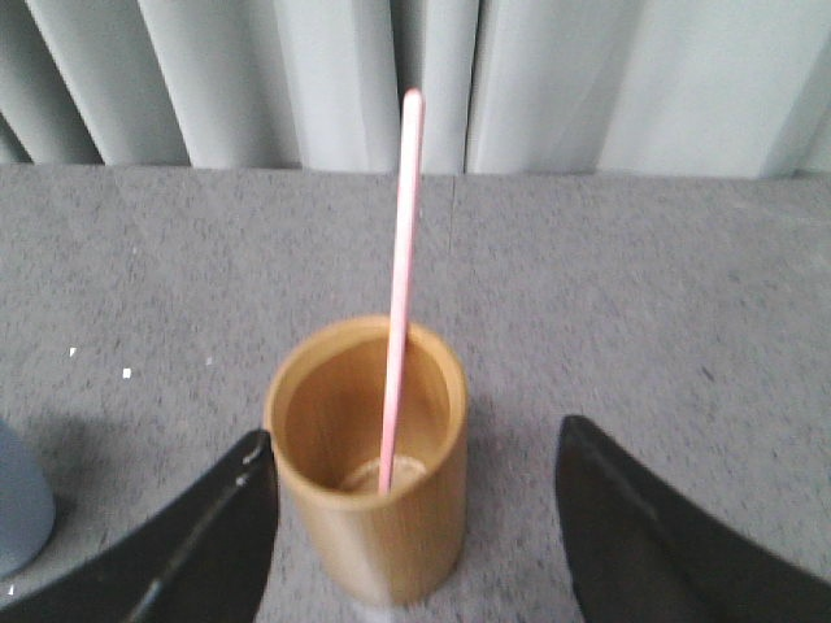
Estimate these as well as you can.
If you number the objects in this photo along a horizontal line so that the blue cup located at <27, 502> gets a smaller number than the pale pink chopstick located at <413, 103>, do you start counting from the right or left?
left
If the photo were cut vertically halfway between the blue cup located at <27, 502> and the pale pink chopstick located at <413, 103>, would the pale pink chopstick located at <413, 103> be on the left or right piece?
right
